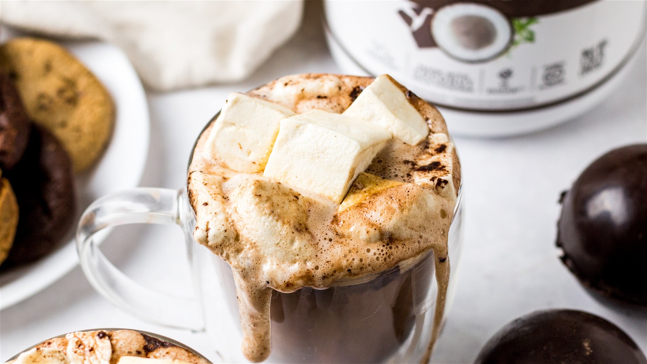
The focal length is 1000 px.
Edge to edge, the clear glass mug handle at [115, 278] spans 3.9 centimetres.
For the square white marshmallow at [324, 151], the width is 3.7 centimetres.
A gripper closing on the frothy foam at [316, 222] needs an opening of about 8.6 centimetres.
